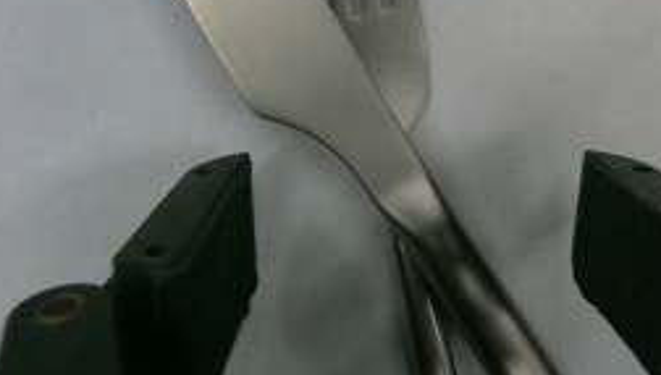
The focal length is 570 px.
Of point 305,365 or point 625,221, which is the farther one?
point 305,365

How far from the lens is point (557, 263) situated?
0.372 ft

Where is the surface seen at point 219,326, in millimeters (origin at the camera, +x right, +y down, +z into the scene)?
(-14, 18, 77)

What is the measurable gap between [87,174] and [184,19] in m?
0.035

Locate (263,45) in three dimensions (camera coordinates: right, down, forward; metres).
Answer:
(-0.011, -0.024, 0.096)

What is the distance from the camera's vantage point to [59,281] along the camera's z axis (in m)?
0.116

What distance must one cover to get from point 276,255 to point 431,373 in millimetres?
38

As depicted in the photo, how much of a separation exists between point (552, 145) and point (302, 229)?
5.3cm

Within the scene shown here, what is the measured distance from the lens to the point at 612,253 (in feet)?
0.266

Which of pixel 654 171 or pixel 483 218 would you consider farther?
pixel 483 218

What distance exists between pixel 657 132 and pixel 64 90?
0.118 metres

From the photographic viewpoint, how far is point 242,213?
0.288ft

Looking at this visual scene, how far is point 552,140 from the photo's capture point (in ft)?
0.365

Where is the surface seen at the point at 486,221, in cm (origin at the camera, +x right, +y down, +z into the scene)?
(3.1, 0.7, 11.3)

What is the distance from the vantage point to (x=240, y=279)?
0.286ft

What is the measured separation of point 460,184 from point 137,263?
0.222 ft

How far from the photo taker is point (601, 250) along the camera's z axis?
84 mm

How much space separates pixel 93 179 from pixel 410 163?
0.202ft

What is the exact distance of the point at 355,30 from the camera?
107 mm

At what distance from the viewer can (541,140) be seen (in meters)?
0.111

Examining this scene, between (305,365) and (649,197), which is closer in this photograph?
(649,197)
